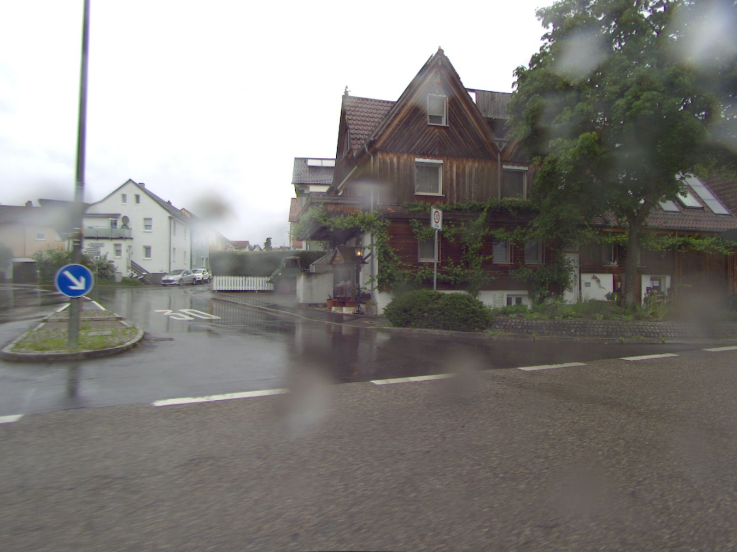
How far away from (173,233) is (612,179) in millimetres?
43317

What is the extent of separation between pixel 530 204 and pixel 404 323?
8.51 meters

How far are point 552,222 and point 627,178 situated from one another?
238 cm

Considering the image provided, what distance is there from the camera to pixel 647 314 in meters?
13.0

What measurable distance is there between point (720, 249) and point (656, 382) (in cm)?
1789

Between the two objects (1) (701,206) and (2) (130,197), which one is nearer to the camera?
(1) (701,206)

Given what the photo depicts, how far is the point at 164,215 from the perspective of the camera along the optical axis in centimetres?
4534

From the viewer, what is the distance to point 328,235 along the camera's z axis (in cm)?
2363

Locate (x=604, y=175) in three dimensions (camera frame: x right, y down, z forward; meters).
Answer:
(6.95, -2.83, 13.63)

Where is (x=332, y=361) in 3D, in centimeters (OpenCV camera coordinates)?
(-140, 318, 1747)

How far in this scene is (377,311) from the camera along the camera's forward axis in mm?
16902

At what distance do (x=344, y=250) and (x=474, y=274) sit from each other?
5062 millimetres

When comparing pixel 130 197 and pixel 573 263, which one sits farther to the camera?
pixel 130 197

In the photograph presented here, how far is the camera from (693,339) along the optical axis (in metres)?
11.8

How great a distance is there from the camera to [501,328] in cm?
1226

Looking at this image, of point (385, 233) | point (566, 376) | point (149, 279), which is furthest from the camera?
point (149, 279)

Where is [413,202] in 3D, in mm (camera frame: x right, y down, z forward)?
(1688, -2684, 17200)

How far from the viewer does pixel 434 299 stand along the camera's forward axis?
43.2 ft

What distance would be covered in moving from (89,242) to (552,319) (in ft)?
133

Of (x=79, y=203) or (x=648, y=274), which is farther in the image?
(x=79, y=203)

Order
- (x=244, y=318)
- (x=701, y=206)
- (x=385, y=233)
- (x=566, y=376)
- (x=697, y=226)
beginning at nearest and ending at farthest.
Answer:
(x=566, y=376), (x=385, y=233), (x=697, y=226), (x=701, y=206), (x=244, y=318)

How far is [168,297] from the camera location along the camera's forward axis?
46.3m

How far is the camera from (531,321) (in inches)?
489
